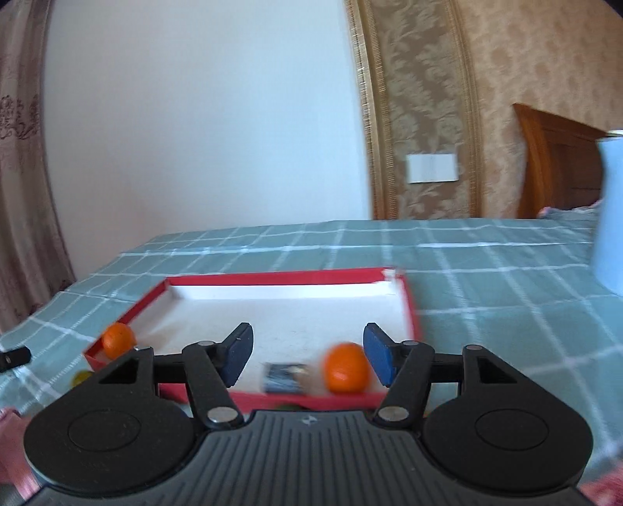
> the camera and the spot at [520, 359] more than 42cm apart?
no
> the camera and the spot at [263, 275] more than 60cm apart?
no
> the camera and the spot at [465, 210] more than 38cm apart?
yes
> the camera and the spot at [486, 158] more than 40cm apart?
yes
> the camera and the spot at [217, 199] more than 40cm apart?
yes
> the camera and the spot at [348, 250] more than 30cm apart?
yes
